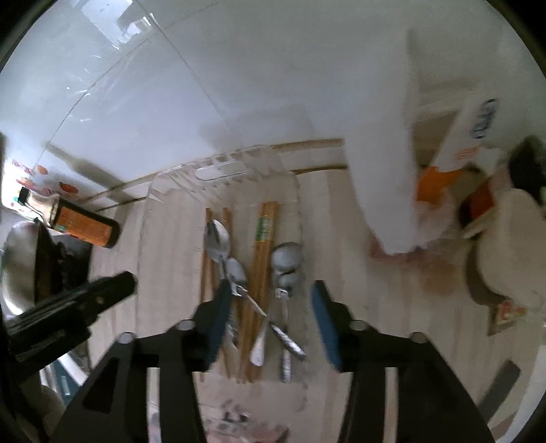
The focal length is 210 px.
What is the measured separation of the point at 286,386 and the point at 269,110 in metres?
0.316

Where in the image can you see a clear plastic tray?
(157, 211)

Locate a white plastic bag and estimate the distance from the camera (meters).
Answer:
(382,190), 0.140 meters

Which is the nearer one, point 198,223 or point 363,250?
point 363,250

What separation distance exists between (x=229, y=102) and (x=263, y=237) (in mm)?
165

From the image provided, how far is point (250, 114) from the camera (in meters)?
0.195

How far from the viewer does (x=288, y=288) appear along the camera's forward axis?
24.2 cm

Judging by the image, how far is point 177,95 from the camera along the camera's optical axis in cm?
16.1

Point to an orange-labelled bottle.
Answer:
[81,226]

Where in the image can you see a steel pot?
(17, 258)

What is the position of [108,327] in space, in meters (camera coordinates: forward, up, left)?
(0.307, -0.201, 0.346)

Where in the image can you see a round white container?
(504,245)

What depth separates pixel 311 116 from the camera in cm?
19.4

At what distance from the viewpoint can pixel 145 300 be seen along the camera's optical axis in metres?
0.295

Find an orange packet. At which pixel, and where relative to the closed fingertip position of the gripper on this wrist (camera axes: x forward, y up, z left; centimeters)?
(440, 184), offset (1.8, 8.2, -15.7)

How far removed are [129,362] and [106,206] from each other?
503 mm

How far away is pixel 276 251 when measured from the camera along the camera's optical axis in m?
0.257

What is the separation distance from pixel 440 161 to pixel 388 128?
54mm

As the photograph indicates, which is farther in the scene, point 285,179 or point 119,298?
point 285,179

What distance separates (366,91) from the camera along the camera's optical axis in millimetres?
148

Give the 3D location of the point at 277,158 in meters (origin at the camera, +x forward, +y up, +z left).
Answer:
(0.260, 0.094, -0.006)

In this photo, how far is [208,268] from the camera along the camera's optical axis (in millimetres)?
275
